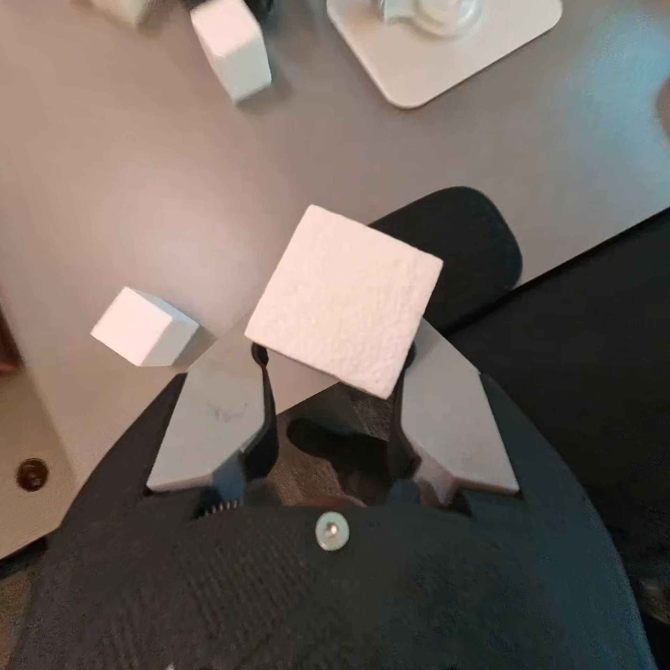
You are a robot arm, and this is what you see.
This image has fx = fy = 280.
<question>Which has the lower depth value, pixel [558, 452] or pixel [187, 407]? Answer in a sentence.</question>
<answer>The nearer one is pixel [187, 407].</answer>
<question>Find the depth of pixel [406, 379]. Answer in a sentence.</question>
<answer>The camera is 89 millimetres from pixel [406, 379].</answer>
<question>Taking 600 millimetres as the threshold, is pixel [20, 256] beyond it from the camera? (Y/N)</question>
<answer>N.</answer>
<question>From where this photo was taken, how far away is pixel [372, 109]? Tell me briefly.</question>
<answer>Roughly 306 millimetres.</answer>
<question>Say the depth of pixel [459, 123]. Answer in a sentence.</question>
<answer>It's roughly 305 millimetres from the lens.</answer>
